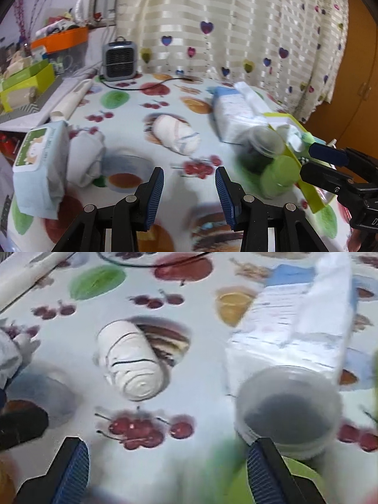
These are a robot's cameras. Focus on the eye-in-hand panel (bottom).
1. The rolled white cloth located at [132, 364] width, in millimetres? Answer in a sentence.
In reality, the rolled white cloth located at [132, 364] is 47 millimetres wide.
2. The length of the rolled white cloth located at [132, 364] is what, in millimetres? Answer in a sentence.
A ruler laid along the rolled white cloth located at [132, 364] would read about 78 millimetres.
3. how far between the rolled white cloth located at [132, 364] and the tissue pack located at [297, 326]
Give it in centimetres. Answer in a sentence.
Measured in 3D, the distance from the rolled white cloth located at [132, 364] to the tissue pack located at [297, 326] is 13.0 centimetres.
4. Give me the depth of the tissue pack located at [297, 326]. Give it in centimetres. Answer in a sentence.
From where the picture was taken, the tissue pack located at [297, 326] is about 23.8 centimetres away.
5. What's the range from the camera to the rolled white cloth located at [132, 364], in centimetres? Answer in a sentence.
Along the camera's viewing axis, the rolled white cloth located at [132, 364] is 28.7 centimetres out.
